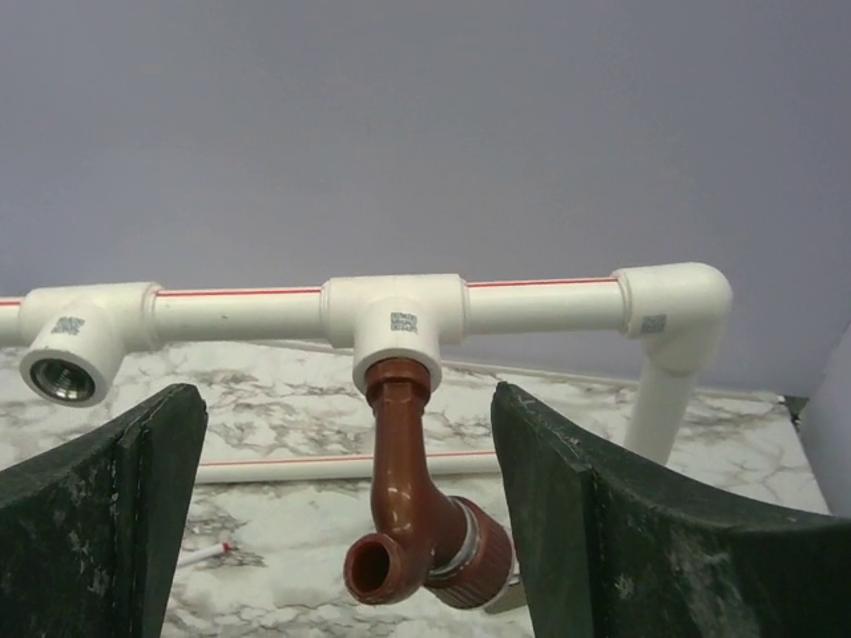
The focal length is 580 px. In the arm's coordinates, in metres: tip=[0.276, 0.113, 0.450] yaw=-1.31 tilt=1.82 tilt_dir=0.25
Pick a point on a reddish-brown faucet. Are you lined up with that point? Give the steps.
Reddish-brown faucet: pixel (435, 548)
Spot straight below the gripper: (363, 524)
Error right in the picture ≈ 0.023 m
Error up in the picture ≈ 0.002 m
Picture right, in the arm's axes = (cos(yaw), sin(yaw)) = (cos(-1.31), sin(-1.31)) = (0.258, -0.966)
Picture up, in the arm's axes = (-sin(yaw), cos(yaw)) = (0.966, 0.258)
Move = error right × picture right + error up × picture up = 0.023 × (0.258, -0.966) + 0.002 × (0.966, 0.258) = (0.008, -0.022) m
Goal = tip + move = (0.276, 0.113) + (0.008, -0.022) = (0.284, 0.091) m
Distance to move = √(0.008² + (-0.022)²) = 0.023 m
Lined up (within 0.02 m)? 0.023 ≥ 0.02, so no
